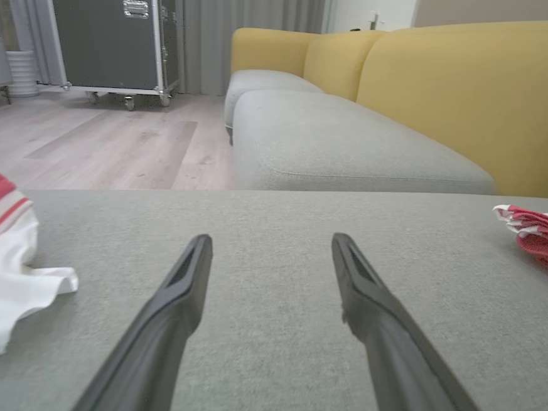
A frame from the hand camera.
(1) For this image, determine the depth of the yellow backrest at (509, 98). [meters] Reply in plain English.
Solution: The image puts the yellow backrest at (509, 98) at a depth of 0.74 meters.
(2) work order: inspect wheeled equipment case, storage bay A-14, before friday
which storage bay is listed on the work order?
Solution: the work order lists storage bay A-14.
(3) camera to the point at (18, 16) distance pls
[meters] Reply in plain English.
Solution: The camera sees the point at (18, 16) at a depth of 2.77 meters.
(4) Estimate the real-world distance between the point at (251, 68) and the yellow backrest at (509, 98). [meters] Reply in plain English.
Solution: Measured in 3D, the distance from the point at (251, 68) to the yellow backrest at (509, 98) is 2.26 meters.
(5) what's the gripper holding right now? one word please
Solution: nothing
(6) Which of these two is further from the camera: the point at (547, 226), the point at (130, 32)? Reply in plain English.
Solution: Ranking the point at (547, 226) and the point at (130, 32) by depth, the farther comes out as the point at (130, 32).
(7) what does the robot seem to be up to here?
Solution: probably picking up or tidying cloths
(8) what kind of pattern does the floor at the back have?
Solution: light wood-look planks
